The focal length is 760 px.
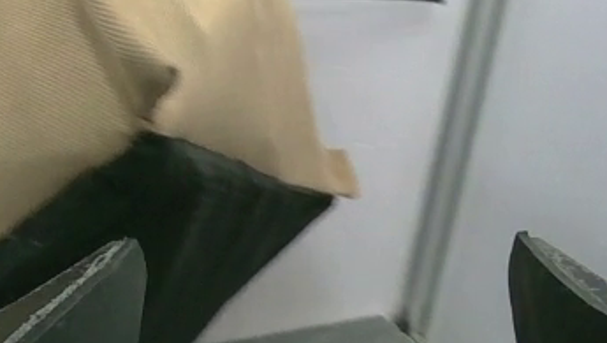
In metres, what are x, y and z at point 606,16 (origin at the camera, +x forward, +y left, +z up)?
(0.582, -0.237, 0.121)

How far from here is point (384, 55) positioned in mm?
660

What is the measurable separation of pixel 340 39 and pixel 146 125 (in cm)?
46.6

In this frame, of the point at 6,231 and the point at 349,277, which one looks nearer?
the point at 6,231

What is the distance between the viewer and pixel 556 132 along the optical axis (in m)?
0.628

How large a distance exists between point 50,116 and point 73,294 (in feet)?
0.243

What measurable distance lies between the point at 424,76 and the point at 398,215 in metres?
0.138

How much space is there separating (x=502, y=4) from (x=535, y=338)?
0.583 meters

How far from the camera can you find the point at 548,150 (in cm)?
63.7

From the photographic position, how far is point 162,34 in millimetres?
188

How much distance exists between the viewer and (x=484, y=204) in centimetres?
70.2

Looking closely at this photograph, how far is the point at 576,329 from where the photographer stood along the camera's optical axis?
0.110 meters

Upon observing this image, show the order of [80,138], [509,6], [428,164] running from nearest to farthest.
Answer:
1. [80,138]
2. [509,6]
3. [428,164]

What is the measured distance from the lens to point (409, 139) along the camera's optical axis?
70.9 cm

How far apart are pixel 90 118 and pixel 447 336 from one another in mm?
632

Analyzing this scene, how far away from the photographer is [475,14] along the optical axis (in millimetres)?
680

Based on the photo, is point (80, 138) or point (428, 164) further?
point (428, 164)

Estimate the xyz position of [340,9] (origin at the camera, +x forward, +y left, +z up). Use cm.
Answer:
(62.1, -3.1, 13.3)

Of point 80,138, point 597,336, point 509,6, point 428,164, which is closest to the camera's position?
point 597,336

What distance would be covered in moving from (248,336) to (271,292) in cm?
4.4

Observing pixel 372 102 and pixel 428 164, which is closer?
pixel 372 102

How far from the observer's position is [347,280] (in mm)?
733

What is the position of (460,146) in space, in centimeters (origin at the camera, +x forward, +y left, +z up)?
(71.3, -14.9, 2.3)
